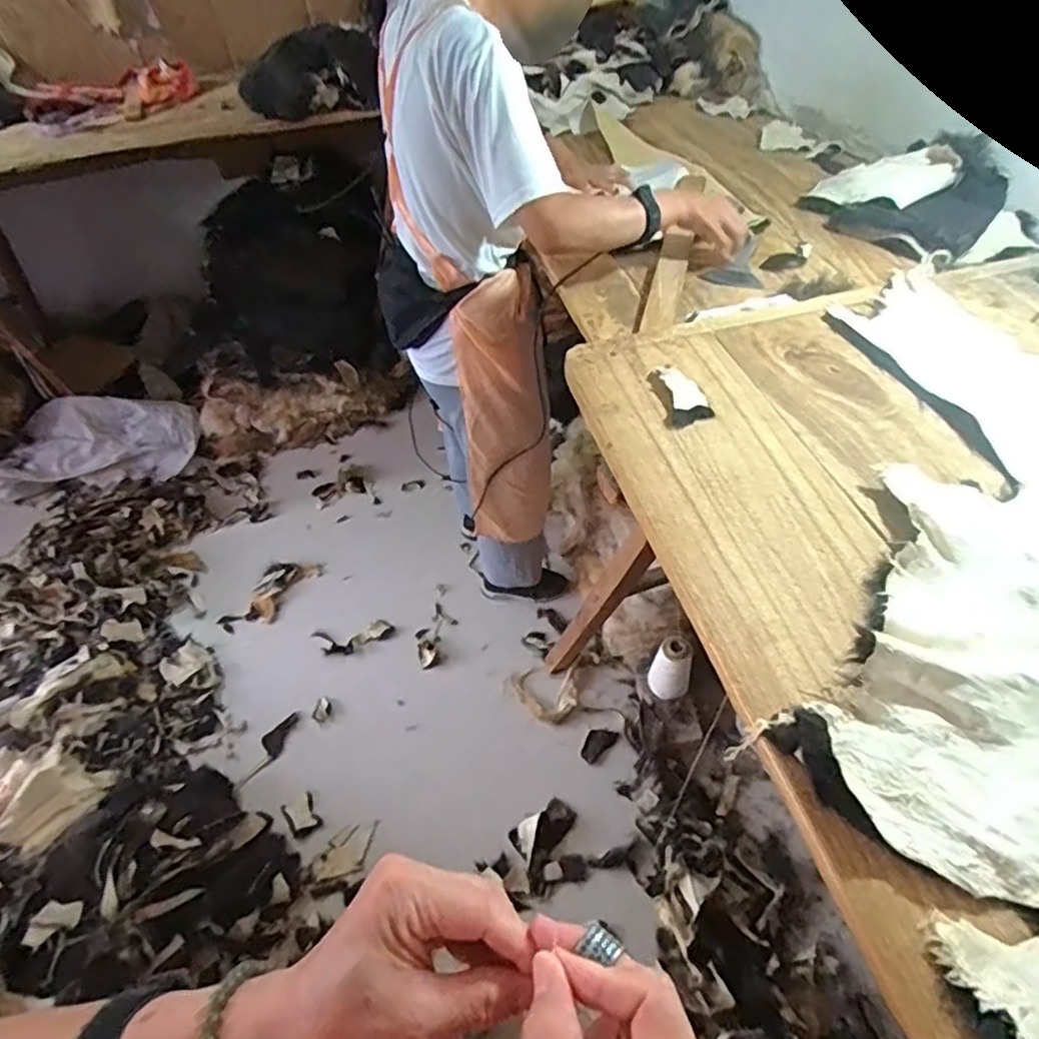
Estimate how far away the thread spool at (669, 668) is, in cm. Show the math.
Endpoints: (676, 636), (664, 701)
Real size ≈ 14.6 cm
Size in the image = sqrt((676 - 664)^2 + (701 - 636)^2) = 66 px
Focal length ≈ 640 px
Distance from the camera = focal length * real size / size in the image = 640 * 14.6 / 66 = 141.6 cm
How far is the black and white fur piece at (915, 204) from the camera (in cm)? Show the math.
Endpoints: (800, 207), (988, 140)
Real size ≈ 32.6 cm
Size in the image = sqrt((988 - 800)^2 + (207 - 140)^2) = 200 px
Distance from the camera = focal length * real size / size in the image = 640 * 32.6 / 200 = 104.3 cm
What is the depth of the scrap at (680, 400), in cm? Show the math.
Endpoints: (666, 365), (693, 424)
Real size ≈ 7.4 cm
Size in the image = sqrt((693 - 666)^2 + (424 - 365)^2) = 65 px
Distance from the camera = focal length * real size / size in the image = 640 * 7.4 / 65 = 72.9 cm
